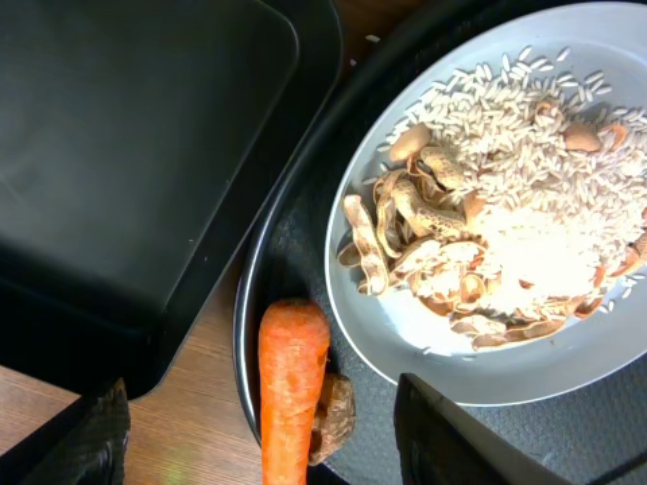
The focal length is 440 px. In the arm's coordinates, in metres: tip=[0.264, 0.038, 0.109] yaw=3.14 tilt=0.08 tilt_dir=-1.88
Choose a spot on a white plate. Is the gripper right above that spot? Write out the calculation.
White plate: at (631, 39)
Where the gripper would land: (257, 237)
Offset right in the picture ≈ 0.144 m
Offset up in the picture ≈ 0.079 m
Picture right, in the arm's axes = (cos(yaw), sin(yaw)) = (cos(3.14), sin(3.14)) = (-1.000, 0.002)
Picture up, in the arm's axes = (-sin(yaw), cos(yaw)) = (-0.002, -1.000)
Move = offset right · picture right + offset up · picture up = 0.144 · (-1.000, 0.002) + 0.079 · (-0.002, -1.000) = (-0.144, -0.079) m
Goal = tip + move = (0.264, 0.038) + (-0.144, -0.079) = (0.120, -0.041) m
Distance to move = √((-0.144)² + (-0.079)²) = 0.164 m
Lined up (within 0.02 m)? 0.164 ≥ 0.02, so no
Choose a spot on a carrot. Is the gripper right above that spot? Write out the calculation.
Carrot: at (295, 330)
Where the gripper would land: (257, 237)
Offset right in the picture ≈ 0.017 m
Offset up in the picture ≈ -0.041 m
Picture right, in the arm's axes = (cos(yaw), sin(yaw)) = (cos(3.14), sin(3.14)) = (-1.000, 0.002)
Picture up, in the arm's axes = (-sin(yaw), cos(yaw)) = (-0.002, -1.000)
Move = offset right · picture right + offset up · picture up = 0.017 · (-1.000, 0.002) + (-0.041) · (-0.002, -1.000) = (-0.017, 0.041) m
Goal = tip + move = (0.264, 0.038) + (-0.017, 0.041) = (0.247, 0.079) m
Distance to move = √((-0.017)² + 0.041²) = 0.044 m
Lined up (within 0.02 m)? 0.044 ≥ 0.02, so no
